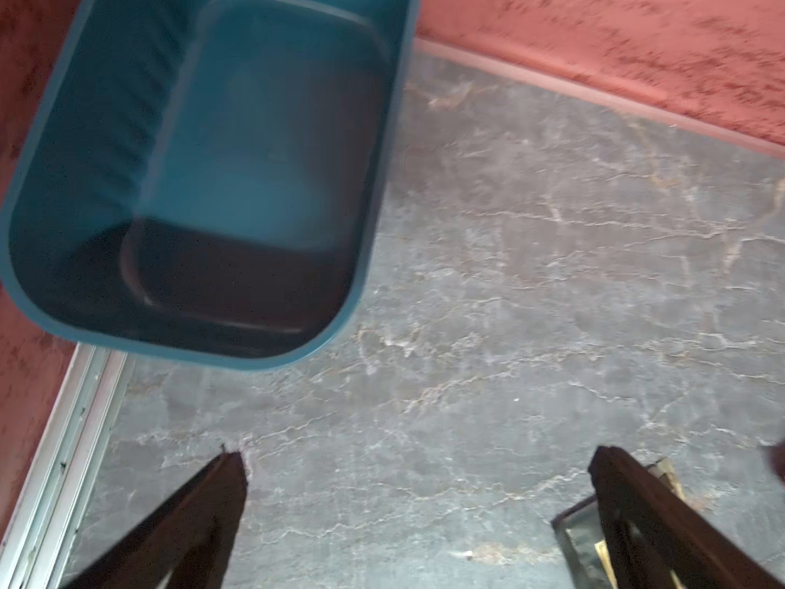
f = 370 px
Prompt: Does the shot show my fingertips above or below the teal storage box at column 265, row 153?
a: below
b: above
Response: a

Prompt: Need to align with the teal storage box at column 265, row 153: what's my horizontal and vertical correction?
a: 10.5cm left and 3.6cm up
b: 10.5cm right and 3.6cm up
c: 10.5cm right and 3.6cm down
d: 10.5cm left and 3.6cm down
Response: a

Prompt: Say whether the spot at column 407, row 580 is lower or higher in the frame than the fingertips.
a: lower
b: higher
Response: a

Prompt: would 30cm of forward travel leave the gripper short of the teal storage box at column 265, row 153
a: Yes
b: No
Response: b

